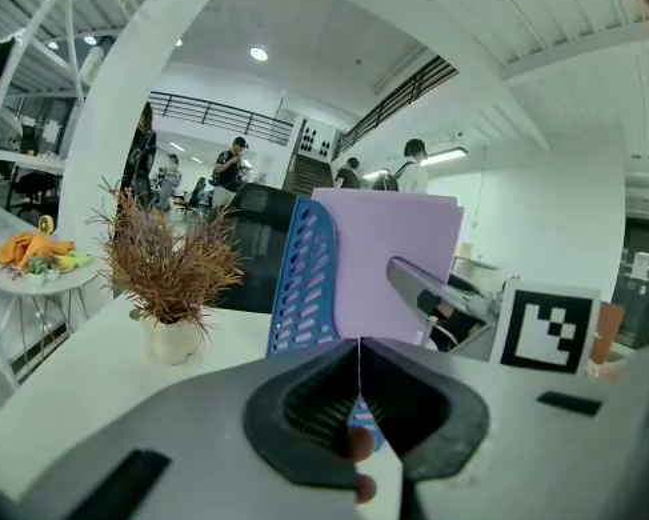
Which would the camera see as farther away: pixel [519, 272] or pixel [267, 303]?

pixel [519, 272]

Camera distance of the holder located at [303, 276] in meters? A rough figure will do. Digits only.

0.3

How far away does pixel [483, 339] sit from the point where this was shot in meters? A rough figure will do. Digits only.

0.1

Which is farther away in this picture, pixel [453, 332] or pixel [512, 236]?

pixel [512, 236]

1 m — is pixel [483, 122] closer than that to the camera? Reply YES or NO.

NO

